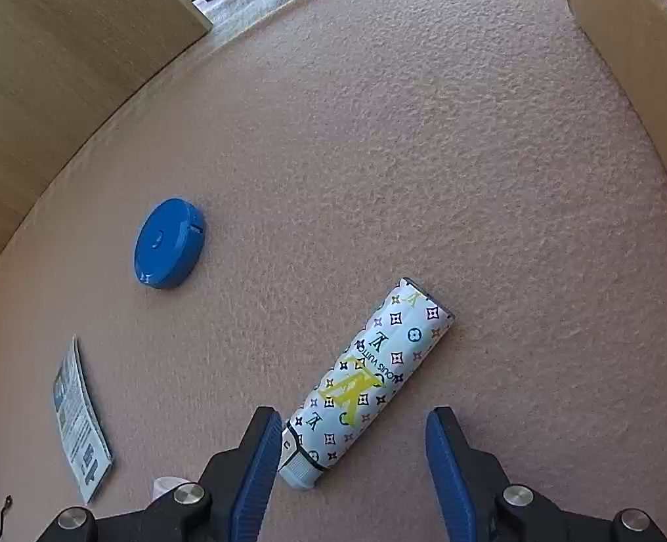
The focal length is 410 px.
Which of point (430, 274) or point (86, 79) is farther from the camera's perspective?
point (86, 79)

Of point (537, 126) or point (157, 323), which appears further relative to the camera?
point (157, 323)

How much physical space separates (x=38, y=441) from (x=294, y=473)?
298mm

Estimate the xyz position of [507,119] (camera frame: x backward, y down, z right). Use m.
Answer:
(-0.137, -0.059, 0.065)

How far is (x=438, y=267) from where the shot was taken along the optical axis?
135 mm

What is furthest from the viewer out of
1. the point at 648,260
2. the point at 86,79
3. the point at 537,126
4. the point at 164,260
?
the point at 86,79

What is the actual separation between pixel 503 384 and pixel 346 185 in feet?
0.323

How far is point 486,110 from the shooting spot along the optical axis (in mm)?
142

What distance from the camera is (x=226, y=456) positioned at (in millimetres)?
92

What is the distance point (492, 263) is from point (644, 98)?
0.081 metres

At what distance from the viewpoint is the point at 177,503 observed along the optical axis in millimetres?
69

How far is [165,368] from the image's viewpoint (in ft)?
0.627

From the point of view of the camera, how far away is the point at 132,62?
307 millimetres

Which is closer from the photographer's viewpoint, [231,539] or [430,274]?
[231,539]

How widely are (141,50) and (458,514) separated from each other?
395 mm

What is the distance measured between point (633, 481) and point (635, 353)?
0.039 meters

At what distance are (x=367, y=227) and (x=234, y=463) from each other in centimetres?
9.8

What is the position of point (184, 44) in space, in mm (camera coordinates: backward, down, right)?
(-302, -204, -133)

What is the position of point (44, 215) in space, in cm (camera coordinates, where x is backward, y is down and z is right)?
(-38.8, -7.5, -34.2)

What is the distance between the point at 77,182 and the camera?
1.139 ft

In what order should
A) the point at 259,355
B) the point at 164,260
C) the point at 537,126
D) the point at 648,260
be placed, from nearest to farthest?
the point at 648,260 → the point at 537,126 → the point at 259,355 → the point at 164,260

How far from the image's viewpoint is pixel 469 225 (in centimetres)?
13.3

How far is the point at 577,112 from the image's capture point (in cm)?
12.3
